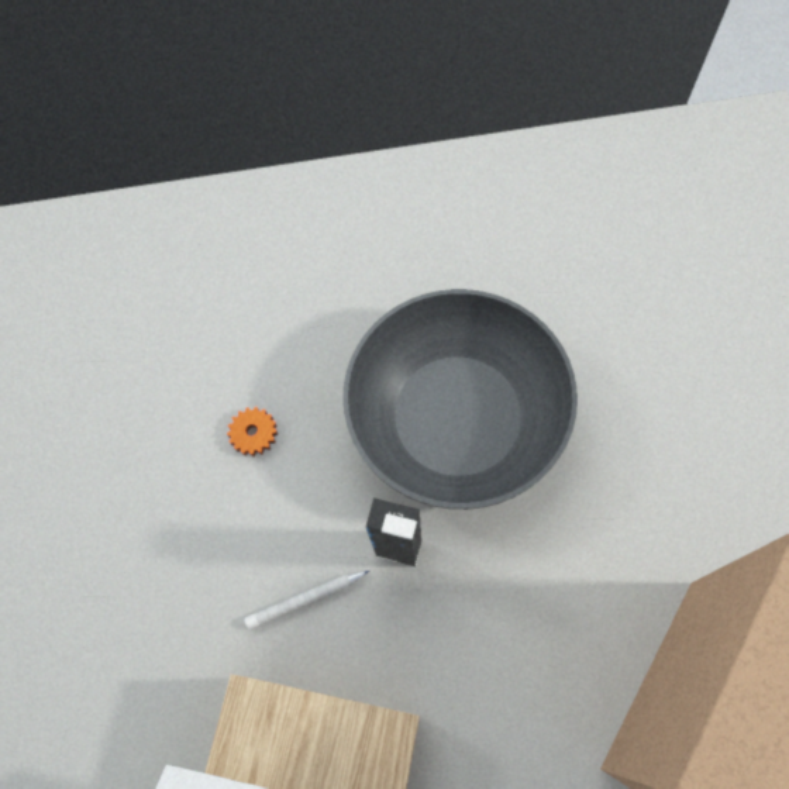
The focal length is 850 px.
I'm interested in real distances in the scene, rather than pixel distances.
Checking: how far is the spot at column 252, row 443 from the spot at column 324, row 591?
Around 12.0 centimetres.
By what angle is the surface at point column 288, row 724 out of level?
Around 0 degrees.
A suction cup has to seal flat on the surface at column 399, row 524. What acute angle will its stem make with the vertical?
Around 0 degrees.
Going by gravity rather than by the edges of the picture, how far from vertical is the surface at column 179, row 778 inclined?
Around 57 degrees.
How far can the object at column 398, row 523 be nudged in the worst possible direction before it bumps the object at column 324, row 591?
Around 1.1 centimetres.
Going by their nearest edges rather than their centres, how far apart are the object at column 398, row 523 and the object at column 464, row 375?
Around 1.6 centimetres.
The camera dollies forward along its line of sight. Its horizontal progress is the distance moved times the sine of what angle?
Around 21 degrees.
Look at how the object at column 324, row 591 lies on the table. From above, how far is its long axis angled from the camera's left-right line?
Around 23 degrees.
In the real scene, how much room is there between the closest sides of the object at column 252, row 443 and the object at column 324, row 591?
Around 10.6 centimetres.
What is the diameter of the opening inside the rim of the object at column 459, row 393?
Around 15.3 centimetres.
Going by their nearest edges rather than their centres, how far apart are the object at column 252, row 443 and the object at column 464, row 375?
Around 6.3 centimetres.
